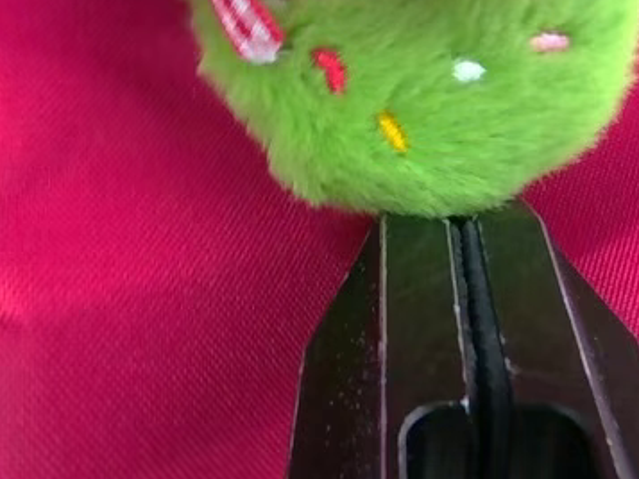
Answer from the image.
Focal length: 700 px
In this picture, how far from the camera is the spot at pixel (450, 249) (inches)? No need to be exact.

Roughly 3 inches.

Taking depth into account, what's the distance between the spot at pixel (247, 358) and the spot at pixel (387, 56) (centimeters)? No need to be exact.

Just about 4 centimeters.

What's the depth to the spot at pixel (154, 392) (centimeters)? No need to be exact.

Depth: 9 centimeters.

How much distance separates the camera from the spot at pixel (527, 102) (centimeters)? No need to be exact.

That's 7 centimeters.

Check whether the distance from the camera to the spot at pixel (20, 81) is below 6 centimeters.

No

